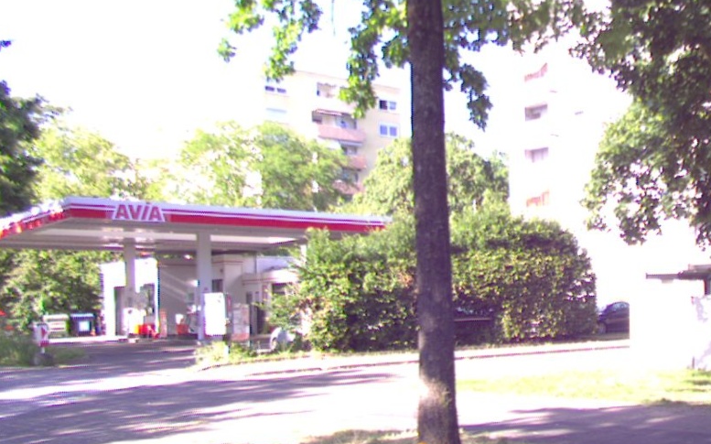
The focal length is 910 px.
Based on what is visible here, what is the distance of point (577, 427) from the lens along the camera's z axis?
1061cm

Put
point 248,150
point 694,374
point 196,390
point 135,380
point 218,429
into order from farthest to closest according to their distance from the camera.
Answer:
point 248,150 → point 135,380 → point 196,390 → point 694,374 → point 218,429

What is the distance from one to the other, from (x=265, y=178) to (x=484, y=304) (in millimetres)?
47621

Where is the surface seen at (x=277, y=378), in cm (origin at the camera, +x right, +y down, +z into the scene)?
(-178, 363, 2226)

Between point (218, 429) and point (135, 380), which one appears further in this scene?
point (135, 380)

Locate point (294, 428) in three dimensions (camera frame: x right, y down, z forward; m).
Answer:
(-0.80, 2.72, 12.56)

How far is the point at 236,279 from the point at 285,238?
10.3m

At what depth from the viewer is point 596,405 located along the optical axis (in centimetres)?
1288

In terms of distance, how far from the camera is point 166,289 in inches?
2134

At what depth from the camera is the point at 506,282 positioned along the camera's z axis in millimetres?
28814

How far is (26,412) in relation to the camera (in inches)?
696

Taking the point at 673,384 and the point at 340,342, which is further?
the point at 340,342

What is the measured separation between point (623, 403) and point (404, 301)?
15.0 metres

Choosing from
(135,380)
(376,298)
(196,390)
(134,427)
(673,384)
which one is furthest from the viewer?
(376,298)

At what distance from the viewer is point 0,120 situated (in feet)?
102

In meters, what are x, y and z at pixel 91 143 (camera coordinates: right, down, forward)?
(-21.44, -6.14, 83.44)

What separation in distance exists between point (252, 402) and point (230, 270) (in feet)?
116

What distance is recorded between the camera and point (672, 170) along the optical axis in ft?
51.2

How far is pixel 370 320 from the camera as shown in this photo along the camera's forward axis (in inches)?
1050

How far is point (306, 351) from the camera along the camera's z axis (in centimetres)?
2568

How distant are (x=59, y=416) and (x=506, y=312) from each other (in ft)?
51.3

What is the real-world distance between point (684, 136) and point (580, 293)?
15446 millimetres

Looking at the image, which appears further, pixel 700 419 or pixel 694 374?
pixel 694 374
